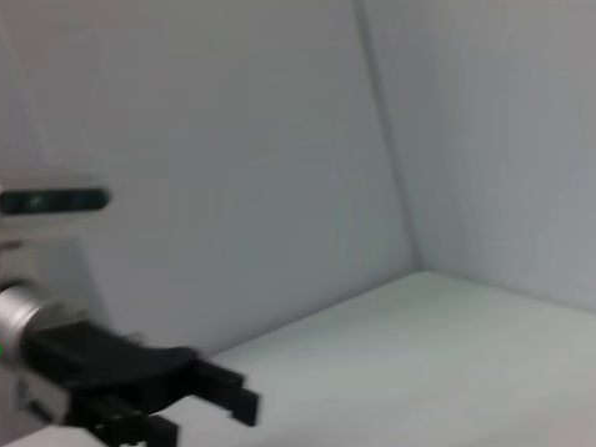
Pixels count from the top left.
Work out how far the point at (186, 297) is from the camera's viewpoint. [millimeters]
Answer: 899 mm
Tell me if the point at (359, 151) is beyond 510 mm from the camera.
Answer: yep
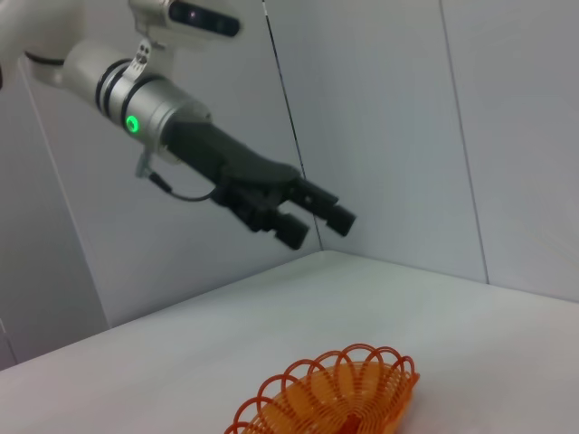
Work out how far the point at (413, 193) is from the camera's viewpoint. [millimeters]
Answer: 737 mm
Tell me if the point at (526, 80) is beyond 300 mm from the camera.
Answer: yep
